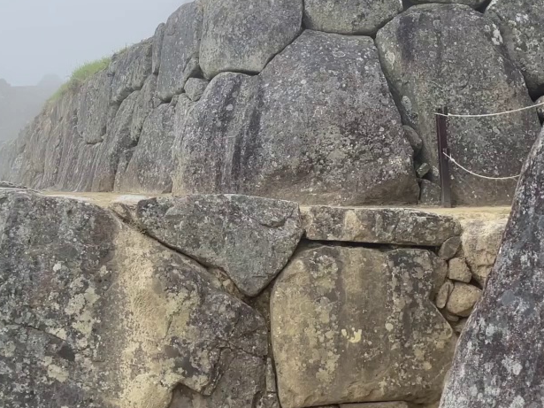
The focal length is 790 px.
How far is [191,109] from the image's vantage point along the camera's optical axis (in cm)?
677

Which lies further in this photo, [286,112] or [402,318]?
[286,112]

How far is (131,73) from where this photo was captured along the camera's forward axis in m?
9.29

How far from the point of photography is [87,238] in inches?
155

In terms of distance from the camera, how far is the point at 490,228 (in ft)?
15.1

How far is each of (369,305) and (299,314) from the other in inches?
15.7

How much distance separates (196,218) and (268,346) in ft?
2.59

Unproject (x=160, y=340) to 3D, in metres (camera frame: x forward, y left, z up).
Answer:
(3.99, 0.57, -0.69)

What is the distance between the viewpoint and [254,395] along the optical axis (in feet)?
13.8

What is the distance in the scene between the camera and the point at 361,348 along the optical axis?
431 centimetres

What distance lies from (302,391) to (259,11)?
3.46 meters

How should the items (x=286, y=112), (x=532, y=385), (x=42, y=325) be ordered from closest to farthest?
(x=532, y=385)
(x=42, y=325)
(x=286, y=112)

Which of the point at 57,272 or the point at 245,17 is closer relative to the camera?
the point at 57,272

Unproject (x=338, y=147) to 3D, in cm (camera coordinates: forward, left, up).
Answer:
(585, -49, 42)

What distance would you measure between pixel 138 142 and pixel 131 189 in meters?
0.54

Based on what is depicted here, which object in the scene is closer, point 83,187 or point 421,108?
point 421,108

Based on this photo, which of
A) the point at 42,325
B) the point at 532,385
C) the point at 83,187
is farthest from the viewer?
the point at 83,187

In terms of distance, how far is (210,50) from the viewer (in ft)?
22.2

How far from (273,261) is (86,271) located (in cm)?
100

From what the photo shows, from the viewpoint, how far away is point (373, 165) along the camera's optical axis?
5.88 metres

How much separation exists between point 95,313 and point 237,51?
325cm

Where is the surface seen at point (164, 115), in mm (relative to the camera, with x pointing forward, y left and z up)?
(7787, 1081, 885)

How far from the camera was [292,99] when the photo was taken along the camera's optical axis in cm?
601
